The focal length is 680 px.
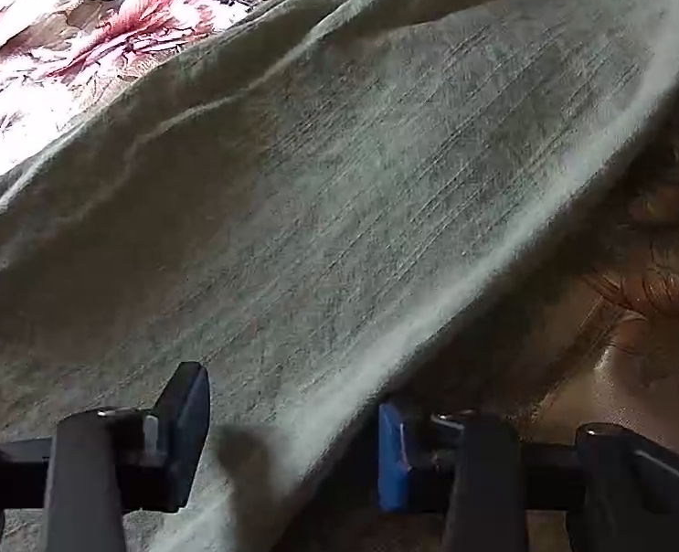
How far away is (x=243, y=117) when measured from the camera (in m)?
0.19

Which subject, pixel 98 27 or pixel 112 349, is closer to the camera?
pixel 112 349

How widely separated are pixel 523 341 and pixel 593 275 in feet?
0.08

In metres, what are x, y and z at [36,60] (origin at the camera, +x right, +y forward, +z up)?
(-0.151, 0.304, 0.107)

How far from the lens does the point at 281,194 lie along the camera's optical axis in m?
0.18

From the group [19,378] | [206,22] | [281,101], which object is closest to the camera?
[19,378]

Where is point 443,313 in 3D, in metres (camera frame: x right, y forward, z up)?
(0.023, 0.146, -0.008)

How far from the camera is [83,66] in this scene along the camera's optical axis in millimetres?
284

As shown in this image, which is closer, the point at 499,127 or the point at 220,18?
the point at 499,127

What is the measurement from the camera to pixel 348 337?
15.3cm

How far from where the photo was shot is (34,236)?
172 millimetres

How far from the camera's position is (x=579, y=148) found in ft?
0.52

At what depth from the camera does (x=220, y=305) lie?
0.549 feet

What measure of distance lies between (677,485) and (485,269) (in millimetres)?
77

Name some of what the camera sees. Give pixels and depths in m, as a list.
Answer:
- pants (277, 173): 0.183 m

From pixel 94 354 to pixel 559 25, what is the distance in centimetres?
16.2

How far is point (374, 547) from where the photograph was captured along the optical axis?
13.5 cm
